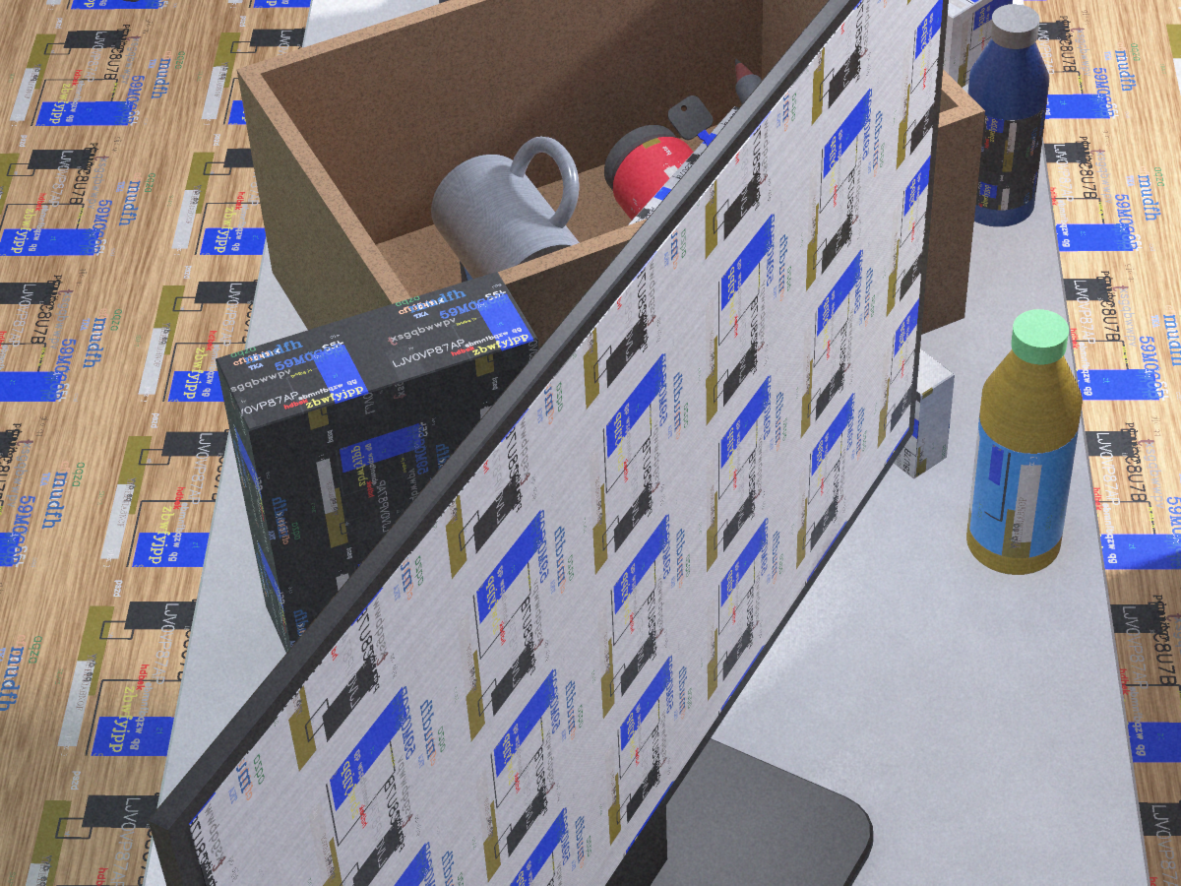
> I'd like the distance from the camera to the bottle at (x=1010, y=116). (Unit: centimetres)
159
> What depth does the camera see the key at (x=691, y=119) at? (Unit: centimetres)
158
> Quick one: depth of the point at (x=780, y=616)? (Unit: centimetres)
130
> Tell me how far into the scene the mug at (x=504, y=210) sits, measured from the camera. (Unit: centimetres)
153
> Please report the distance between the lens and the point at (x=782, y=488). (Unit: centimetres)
123
